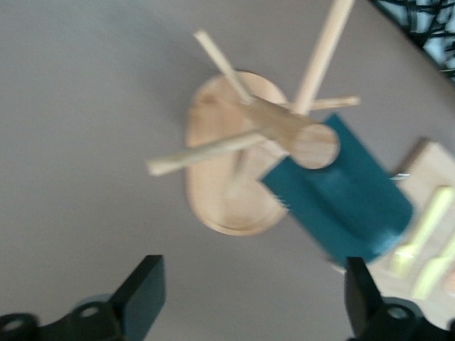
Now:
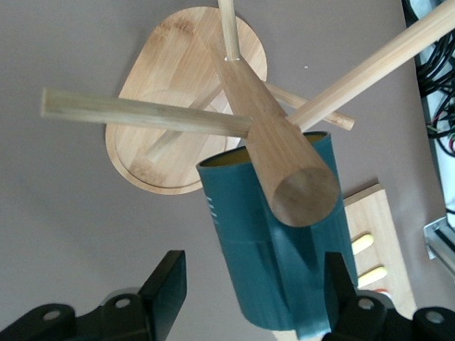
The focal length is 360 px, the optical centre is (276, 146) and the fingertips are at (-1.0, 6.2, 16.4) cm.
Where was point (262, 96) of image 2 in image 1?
[271, 109]
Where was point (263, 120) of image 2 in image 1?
[276, 121]
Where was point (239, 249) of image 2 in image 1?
[312, 218]
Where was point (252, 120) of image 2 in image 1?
[272, 125]
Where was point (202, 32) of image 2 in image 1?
[223, 96]
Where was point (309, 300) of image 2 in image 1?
[364, 220]
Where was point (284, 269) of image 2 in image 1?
[338, 209]
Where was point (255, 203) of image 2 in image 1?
[300, 177]
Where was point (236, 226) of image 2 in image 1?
[302, 203]
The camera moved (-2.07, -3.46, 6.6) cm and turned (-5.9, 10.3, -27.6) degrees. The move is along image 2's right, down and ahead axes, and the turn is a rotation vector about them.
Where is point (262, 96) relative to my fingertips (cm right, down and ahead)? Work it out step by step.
Match in image 1: (271, 109)
Lens distortion: small
Corrected for the turn = (271, 109) rotated by (5.9, -10.3, 27.6) degrees = (235, 58)
Disparity in y = 58 − 96 = -38 px
Pixels from centre = 58 − 146 = -88 px
Depth = (focal length × move down − pixels from centre × move ahead) / disparity = (360 × (-3.46) − (-88) × 6.6) / (-38) = (-1245.6 − (-580.8)) / (-38) = -664.8 / (-38) = 17.5 cm
Right of the camera = (x − centre x) × depth / focal length = (262 − 276) × 17.5 / 360 = -0.7 cm
Down from the camera = (y − centre y) × depth / focal length = (96 − 146) × 17.5 / 360 = -2.4 cm
From the fingertips = (right, down, depth) − fingertips = (-0.7, -2.4, 17.5) − (-1.0, 6.2, 16.4) = (0.3, -8.6, 1.1) cm
If I closed now, would that point be between the fingertips? no
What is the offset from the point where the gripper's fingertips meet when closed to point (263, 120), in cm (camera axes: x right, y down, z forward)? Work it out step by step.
Match in image 1: (276, 121)
Lens distortion: small
Corrected for the turn = (276, 121) rotated by (5.9, -10.3, 27.6) degrees = (234, 71)
Disparity in y = 71 − 120 = -49 px
Pixels from centre = 71 − 146 = -75 px
Depth = (focal length × move down − pixels from centre × move ahead) / disparity = (360 × (-3.46) − (-75) × 6.6) / (-49) = (-1245.6 − (-495)) / (-49) = -750.6 / (-49) = 15.3 cm
Right of the camera = (x − centre x) × depth / focal length = (263 − 276) × 15.3 / 360 = -0.6 cm
Down from the camera = (y − centre y) × depth / focal length = (120 − 146) × 15.3 / 360 = -1.1 cm
From the fingertips = (right, down, depth) − fingertips = (-0.6, -1.1, 15.3) − (-1.0, 6.2, 16.4) = (0.4, -7.3, -1.1) cm
If I closed now, would that point be between the fingertips? no
